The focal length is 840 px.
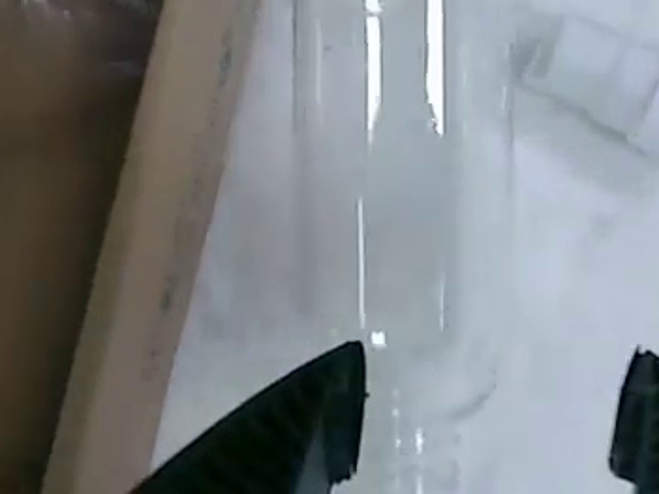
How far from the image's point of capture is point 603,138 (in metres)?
0.204

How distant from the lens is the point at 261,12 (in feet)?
0.662

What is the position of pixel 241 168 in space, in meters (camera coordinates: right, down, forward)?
(-0.020, -0.018, 0.198)

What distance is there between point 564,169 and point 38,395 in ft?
0.432

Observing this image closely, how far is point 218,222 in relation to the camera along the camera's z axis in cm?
19.7

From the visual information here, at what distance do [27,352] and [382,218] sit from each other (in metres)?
0.084

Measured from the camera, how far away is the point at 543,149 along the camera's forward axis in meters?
0.204

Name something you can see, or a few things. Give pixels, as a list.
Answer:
- uncapped clear bottle (400,171)

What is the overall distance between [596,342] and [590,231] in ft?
0.088

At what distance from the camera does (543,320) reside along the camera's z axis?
0.648 feet

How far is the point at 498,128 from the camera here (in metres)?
0.198

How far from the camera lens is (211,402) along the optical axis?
19.3cm

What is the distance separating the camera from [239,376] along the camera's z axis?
0.194 m

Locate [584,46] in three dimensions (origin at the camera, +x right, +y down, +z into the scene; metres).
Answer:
(0.059, -0.047, 0.194)
